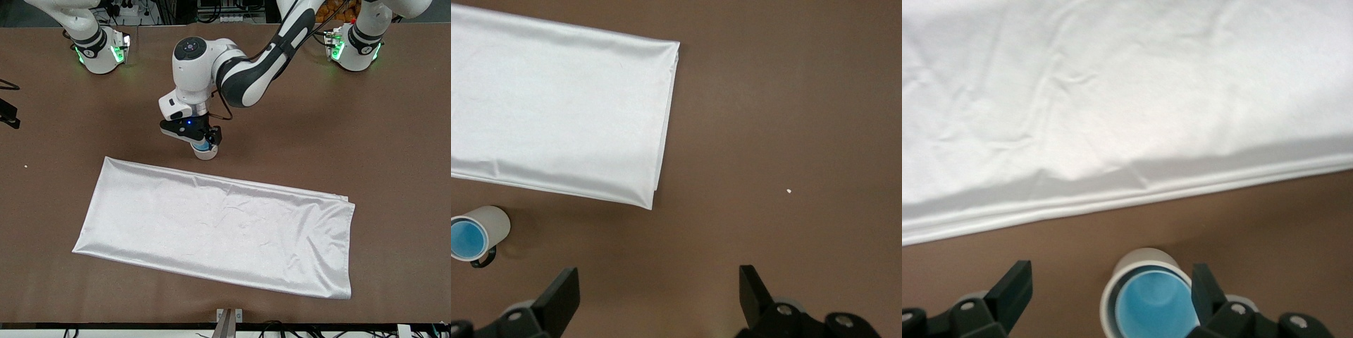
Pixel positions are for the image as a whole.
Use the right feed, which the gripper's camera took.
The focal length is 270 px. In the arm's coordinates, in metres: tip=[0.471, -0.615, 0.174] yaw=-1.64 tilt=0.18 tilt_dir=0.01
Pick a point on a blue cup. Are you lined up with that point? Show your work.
Blue cup: pixel (1151, 310)
Where the gripper would land: (1124, 235)
Gap right in the image ≈ 0.030 m
Gap up in the image ≈ -0.070 m
Image right, in the arm's axes = (cos(yaw), sin(yaw)) = (cos(-1.64), sin(-1.64)) = (-0.069, -0.998)
Image up, in the arm's axes = (-sin(yaw), cos(yaw)) = (0.998, -0.069)
Move = gap right · image right + gap up · image up = 0.030 · (-0.069, -0.998) + (-0.070) · (0.998, -0.069) = (-0.072, -0.025) m
New position = tip + move = (0.471, -0.615) + (-0.072, -0.025) = (0.399, -0.640) m
Distance to move = √((-0.072)² + (-0.025)²) = 0.076 m
Lined up (within 0.02 m)? 0.076 ≥ 0.02, so no
